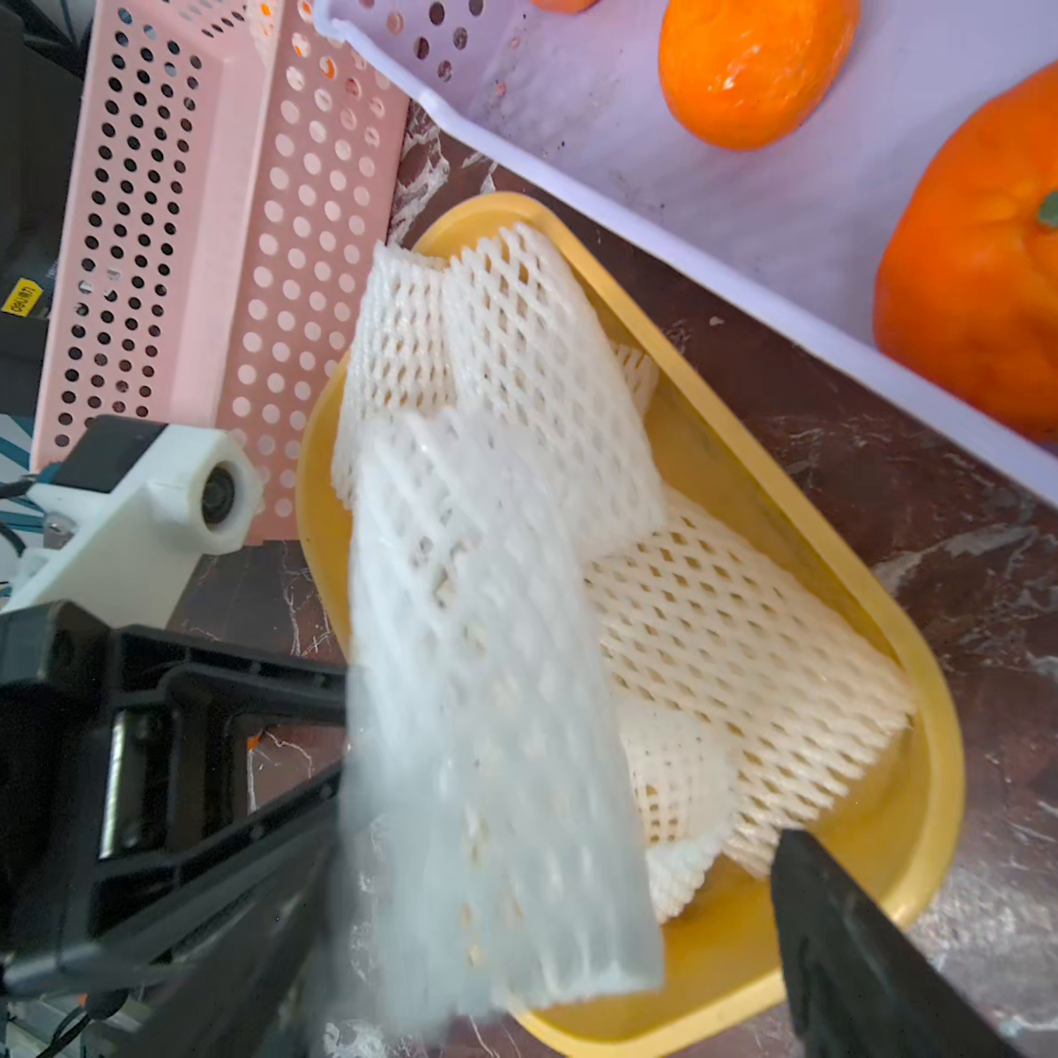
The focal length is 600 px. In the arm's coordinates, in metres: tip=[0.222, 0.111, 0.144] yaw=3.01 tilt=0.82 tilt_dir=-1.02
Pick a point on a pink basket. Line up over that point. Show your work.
Pink basket: at (257, 214)
Going straight down, the gripper lands at: (739, 754)
Error right in the picture ~ -0.203 m
Error up in the picture ~ 0.207 m
Picture right, in the arm's axes = (cos(yaw), sin(yaw)) = (cos(3.01), sin(3.01)) = (-0.991, 0.131)
Picture up, in the arm's axes = (-sin(yaw), cos(yaw)) = (-0.131, -0.991)
Move = error right * picture right + error up * picture up = -0.203 * (-0.991, 0.131) + 0.207 * (-0.131, -0.991) = (0.174, -0.232) m
Target = tip + move = (0.222, 0.111) + (0.174, -0.232) = (0.396, -0.121) m
Distance to move = sqrt(0.174**2 + (-0.232)**2) = 0.290 m
Lined up before the move (within 0.02 m)? 0.290 >= 0.02, so no
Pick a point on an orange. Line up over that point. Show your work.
Orange: at (751, 56)
Going straight down, the gripper lands at: (739, 754)
Error right in the picture ~ 0.013 m
Error up in the picture ~ 0.197 m
Picture right, in the arm's axes = (cos(yaw), sin(yaw)) = (cos(3.01), sin(3.01)) = (-0.991, 0.131)
Picture up, in the arm's axes = (-sin(yaw), cos(yaw)) = (-0.131, -0.991)
Move = error right * picture right + error up * picture up = 0.013 * (-0.991, 0.131) + 0.197 * (-0.131, -0.991) = (-0.039, -0.194) m
Target = tip + move = (0.222, 0.111) + (-0.039, -0.194) = (0.183, -0.083) m
Distance to move = sqrt((-0.039)**2 + (-0.194)**2) = 0.198 m
Lined up before the move (within 0.02 m)? 0.198 >= 0.02, so no
